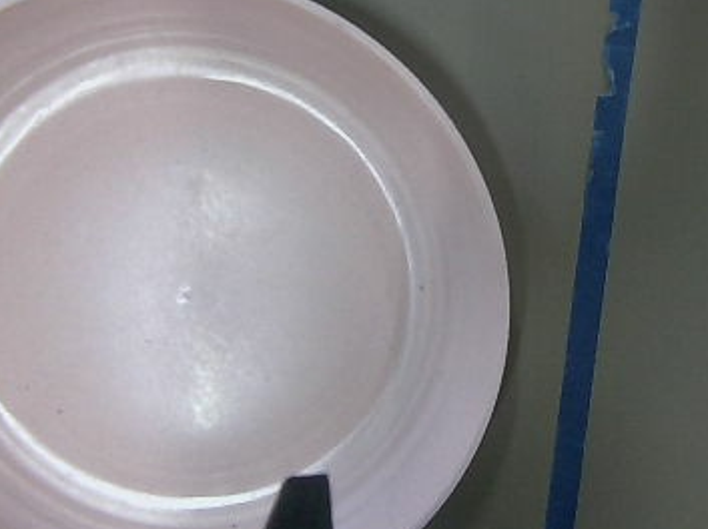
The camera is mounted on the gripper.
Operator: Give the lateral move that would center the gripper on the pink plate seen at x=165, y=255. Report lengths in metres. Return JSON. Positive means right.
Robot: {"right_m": -0.110}
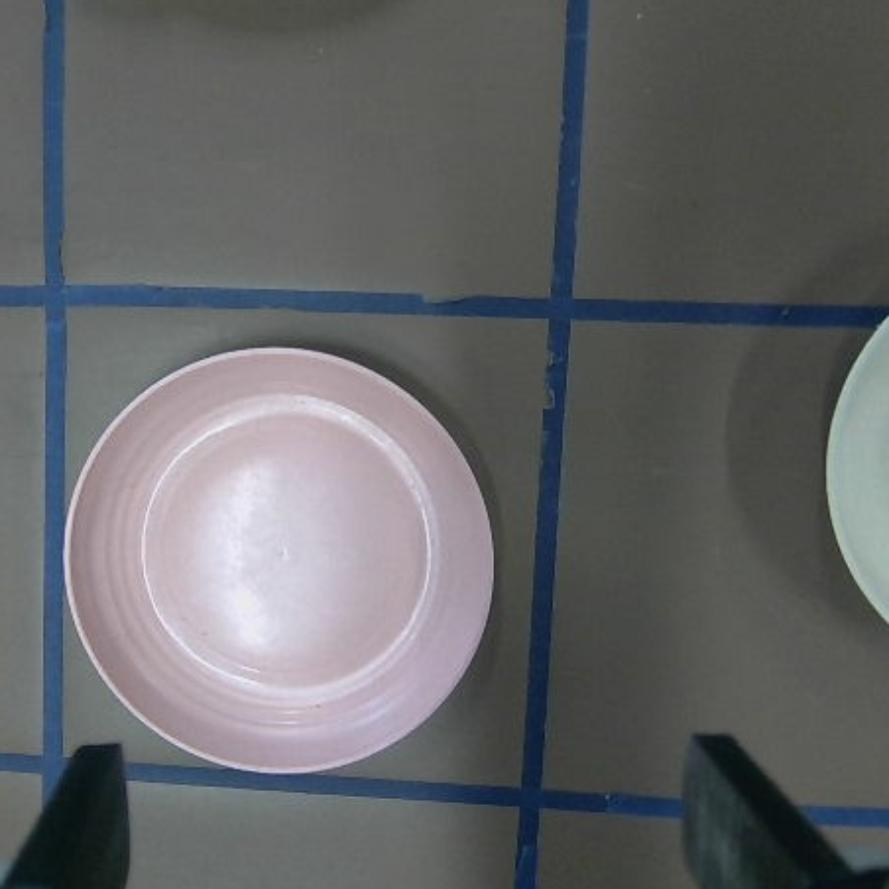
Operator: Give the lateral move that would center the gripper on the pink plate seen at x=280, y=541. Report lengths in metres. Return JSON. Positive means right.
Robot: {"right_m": -0.038}
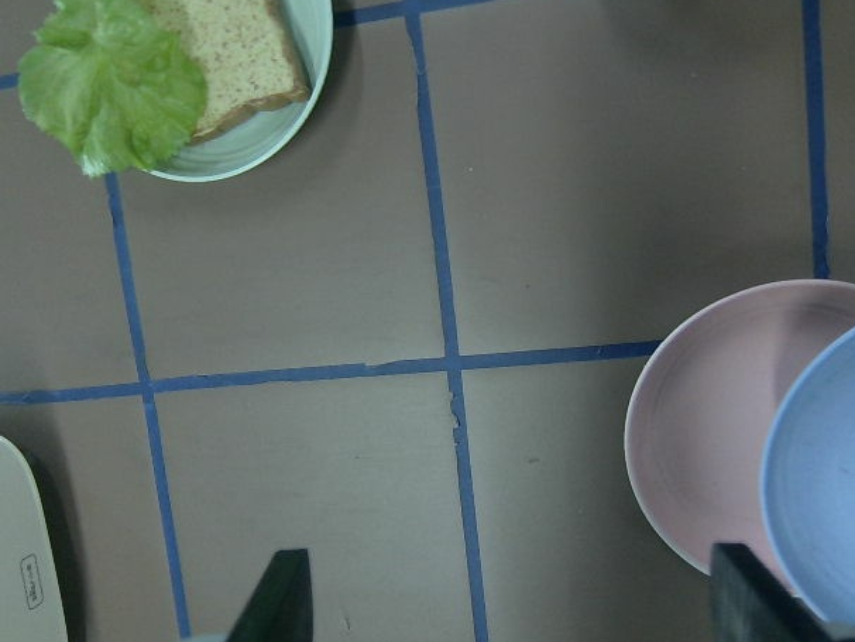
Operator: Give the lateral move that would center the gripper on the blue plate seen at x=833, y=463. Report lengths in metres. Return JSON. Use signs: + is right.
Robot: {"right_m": 0.202}
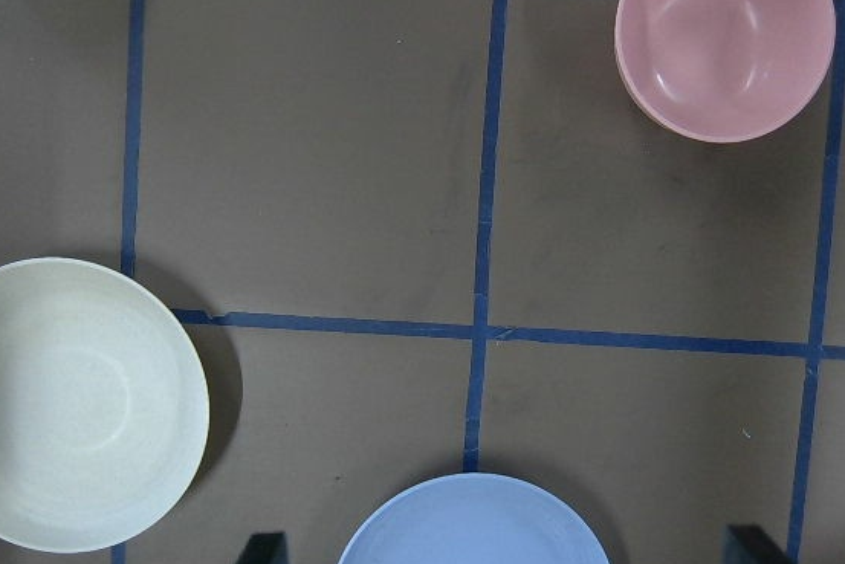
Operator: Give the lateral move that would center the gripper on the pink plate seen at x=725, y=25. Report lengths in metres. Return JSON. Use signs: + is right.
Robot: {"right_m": 0.174}
